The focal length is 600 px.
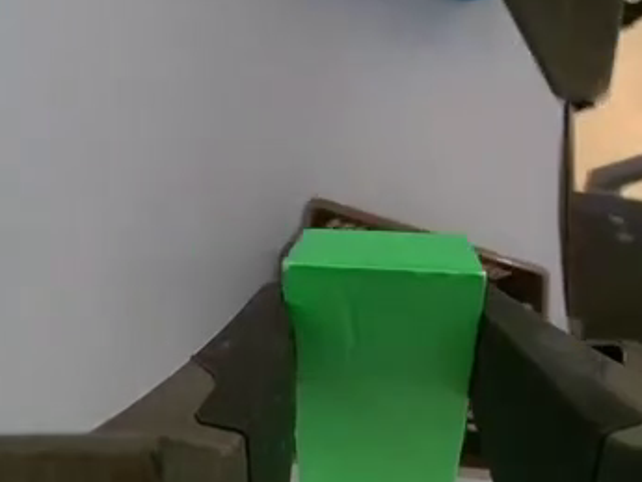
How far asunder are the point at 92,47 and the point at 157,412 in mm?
267

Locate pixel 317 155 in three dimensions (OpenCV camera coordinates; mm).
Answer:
(-2, -49, 340)

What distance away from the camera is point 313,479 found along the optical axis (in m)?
0.110

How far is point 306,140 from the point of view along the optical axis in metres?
0.338

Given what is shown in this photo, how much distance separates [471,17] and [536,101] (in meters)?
0.078

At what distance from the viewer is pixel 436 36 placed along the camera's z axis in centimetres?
39.6

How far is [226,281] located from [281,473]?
0.226 m

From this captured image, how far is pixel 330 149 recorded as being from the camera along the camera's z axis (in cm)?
34.5

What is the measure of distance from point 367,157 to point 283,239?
0.248ft

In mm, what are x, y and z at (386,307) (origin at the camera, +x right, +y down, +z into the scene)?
(10, 10, 91)

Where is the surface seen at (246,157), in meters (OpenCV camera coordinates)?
(-0.040, -0.045, 0.319)

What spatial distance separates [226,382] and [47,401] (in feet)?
0.739

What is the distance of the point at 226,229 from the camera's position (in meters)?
0.309

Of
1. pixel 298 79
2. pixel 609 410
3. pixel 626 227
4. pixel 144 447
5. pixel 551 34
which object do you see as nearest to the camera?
pixel 144 447

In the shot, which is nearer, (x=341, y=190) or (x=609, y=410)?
(x=609, y=410)

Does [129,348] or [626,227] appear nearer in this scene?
[129,348]

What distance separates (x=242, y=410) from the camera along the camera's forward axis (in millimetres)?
64

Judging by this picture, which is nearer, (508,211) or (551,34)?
(551,34)

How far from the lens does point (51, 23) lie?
0.278 metres

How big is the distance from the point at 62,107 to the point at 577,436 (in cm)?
27.2

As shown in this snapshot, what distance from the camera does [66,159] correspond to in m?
0.275

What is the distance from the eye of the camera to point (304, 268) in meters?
0.089

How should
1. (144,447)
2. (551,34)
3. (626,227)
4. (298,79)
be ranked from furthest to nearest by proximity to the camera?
(626,227)
(298,79)
(551,34)
(144,447)
